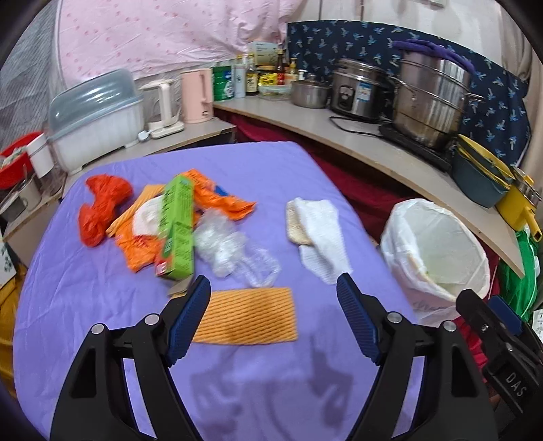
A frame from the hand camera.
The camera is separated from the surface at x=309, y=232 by 288 millimetres.
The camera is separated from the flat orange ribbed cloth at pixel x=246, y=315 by 200 millimetres.
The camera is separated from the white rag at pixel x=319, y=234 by 288 millimetres.
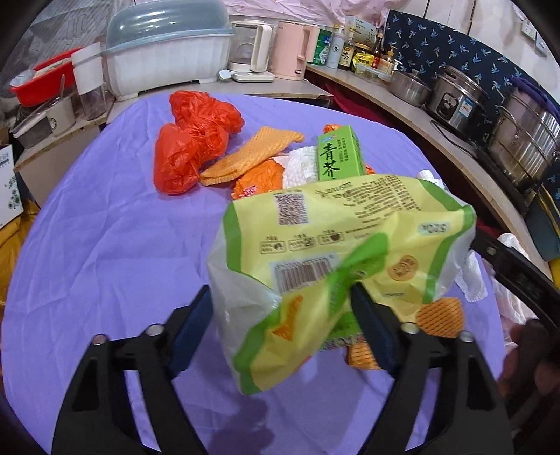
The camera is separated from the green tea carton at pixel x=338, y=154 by 196 millimetres.
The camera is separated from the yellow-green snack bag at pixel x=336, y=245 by 95 millimetres.
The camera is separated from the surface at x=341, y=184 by 126 millimetres.
